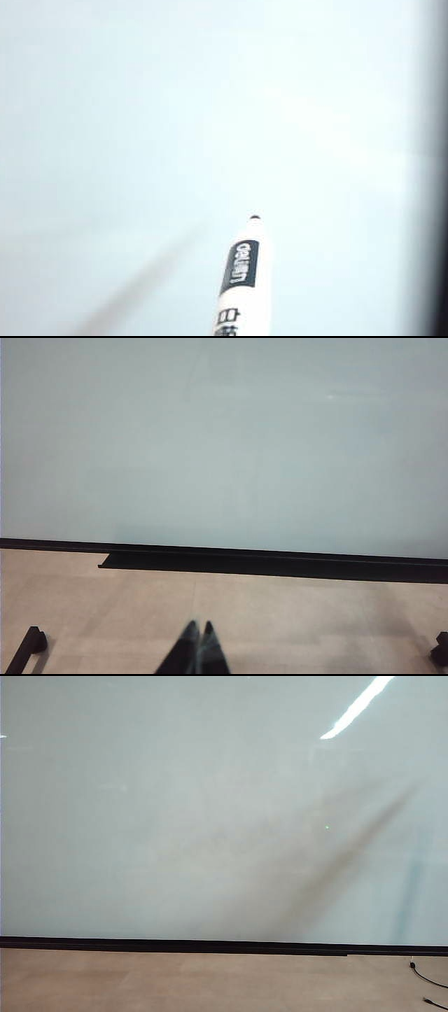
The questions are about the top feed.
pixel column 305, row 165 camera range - 24.0 centimetres
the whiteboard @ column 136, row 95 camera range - 24.2 centimetres
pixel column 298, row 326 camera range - 26.0 centimetres
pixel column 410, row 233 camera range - 24.3 centimetres
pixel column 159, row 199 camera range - 24.9 centimetres
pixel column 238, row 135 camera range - 24.0 centimetres
